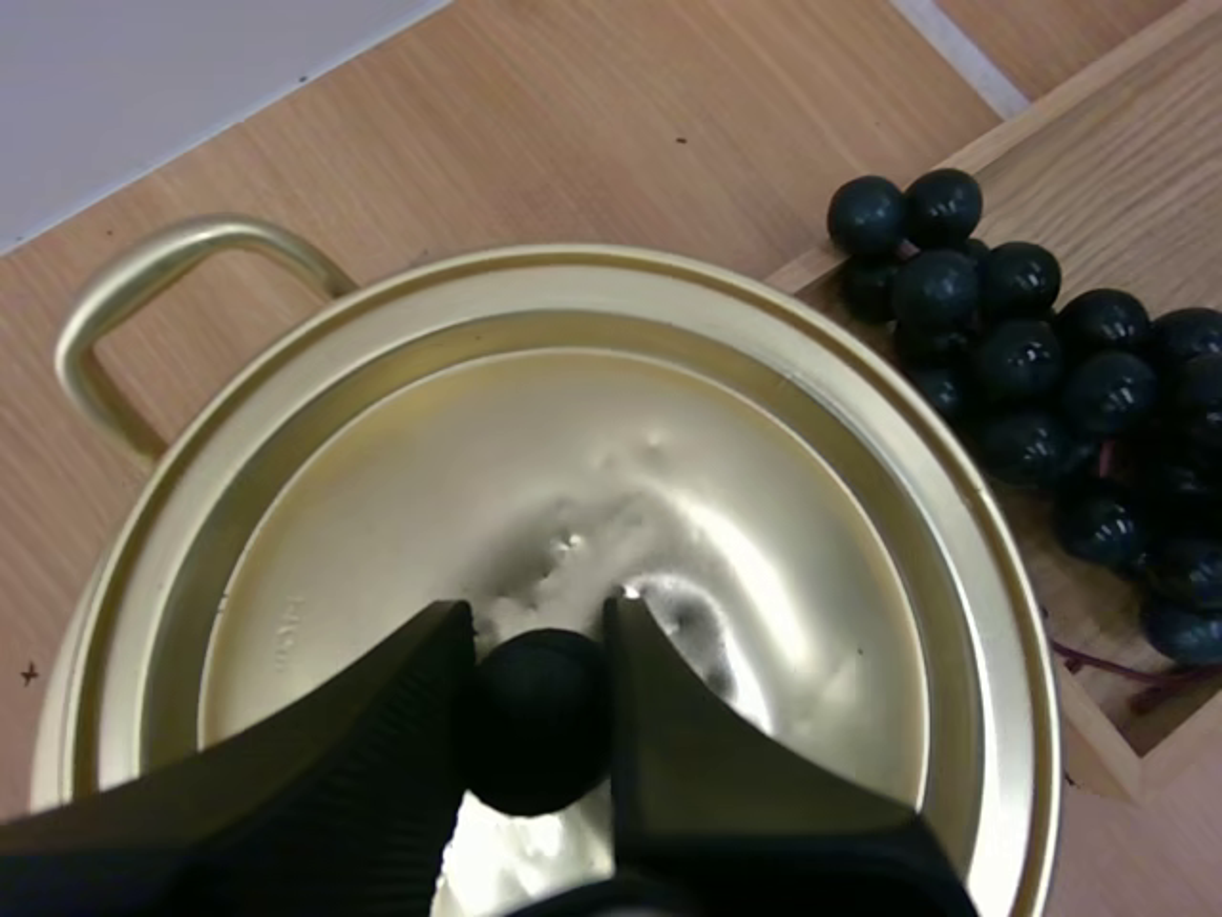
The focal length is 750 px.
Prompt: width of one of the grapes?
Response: Around 0.021 meters.

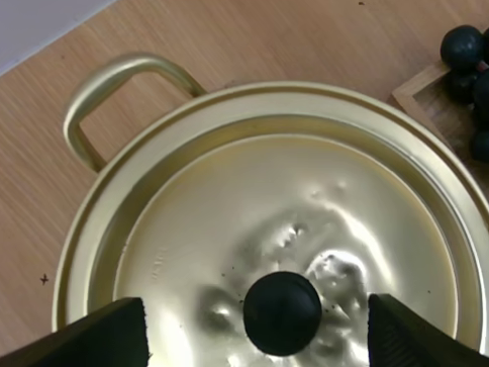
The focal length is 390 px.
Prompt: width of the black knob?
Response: Around 0.025 meters.

